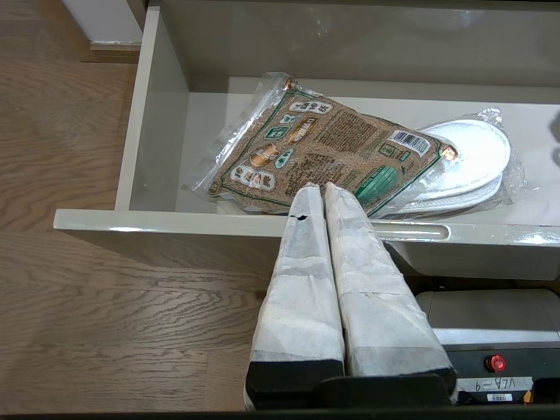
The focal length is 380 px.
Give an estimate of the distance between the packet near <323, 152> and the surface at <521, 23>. About 11.5 inches.
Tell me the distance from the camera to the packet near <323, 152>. About 19.8 inches.
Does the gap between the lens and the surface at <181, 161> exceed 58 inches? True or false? False.
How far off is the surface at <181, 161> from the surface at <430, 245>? About 15.5 inches.
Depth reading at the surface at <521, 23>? About 18.4 inches.
